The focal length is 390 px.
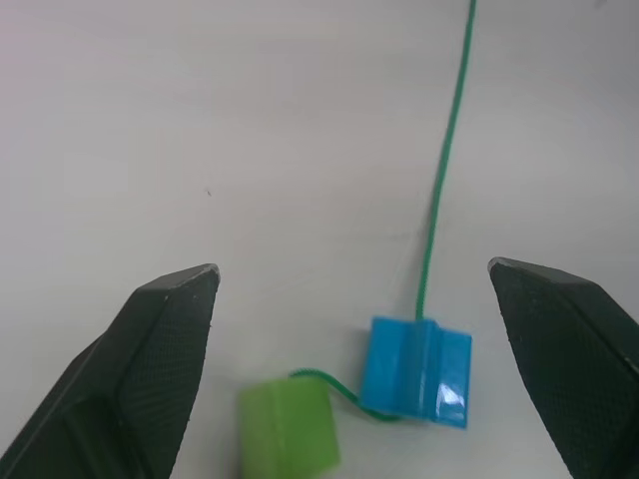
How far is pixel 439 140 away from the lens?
0.626 ft

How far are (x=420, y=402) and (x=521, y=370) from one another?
0.102 ft

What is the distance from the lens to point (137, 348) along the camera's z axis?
0.201 ft

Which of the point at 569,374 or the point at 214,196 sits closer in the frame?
the point at 569,374

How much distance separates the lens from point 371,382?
0.116 m

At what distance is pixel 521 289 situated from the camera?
0.087 metres

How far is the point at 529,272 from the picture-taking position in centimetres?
8.4

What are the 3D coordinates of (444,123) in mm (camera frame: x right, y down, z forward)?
(63, -58, 196)

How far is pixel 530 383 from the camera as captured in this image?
8.3cm

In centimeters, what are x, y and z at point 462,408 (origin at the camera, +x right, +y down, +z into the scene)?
(4.0, 4.7, 10.8)

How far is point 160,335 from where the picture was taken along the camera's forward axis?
67mm

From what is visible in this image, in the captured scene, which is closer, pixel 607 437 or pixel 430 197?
pixel 607 437

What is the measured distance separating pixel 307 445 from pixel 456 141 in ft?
0.511

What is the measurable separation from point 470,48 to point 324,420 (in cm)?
21.8

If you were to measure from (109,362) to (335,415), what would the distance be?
0.088m

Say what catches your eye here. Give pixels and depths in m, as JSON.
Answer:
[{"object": "lime green block", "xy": [288, 432], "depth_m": 0.106}, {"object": "blue block", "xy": [418, 372], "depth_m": 0.111}]

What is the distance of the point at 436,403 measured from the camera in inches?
4.26

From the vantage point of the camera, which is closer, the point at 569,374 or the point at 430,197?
the point at 569,374
